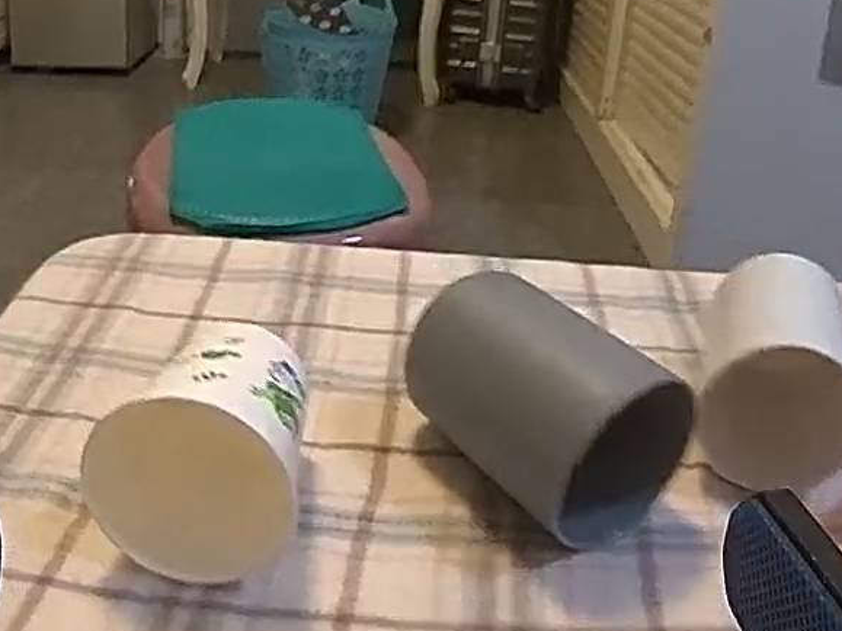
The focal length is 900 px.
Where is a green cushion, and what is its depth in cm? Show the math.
Position in the image: (258, 167)
Edge pixels: (170, 167), (389, 167)
Span in pixels = 389 - 170 = 219 px
Real span: about 18.6 cm
Depth = focal length * real span / span in pixels = 900 * 18.6 / 219 = 76.4 cm
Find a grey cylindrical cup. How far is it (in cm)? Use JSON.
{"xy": [540, 397], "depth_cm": 29.9}
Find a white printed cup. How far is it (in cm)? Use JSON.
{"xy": [192, 476], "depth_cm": 27.0}
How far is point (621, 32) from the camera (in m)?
2.11
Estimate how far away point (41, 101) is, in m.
2.45
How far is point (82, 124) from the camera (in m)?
2.27
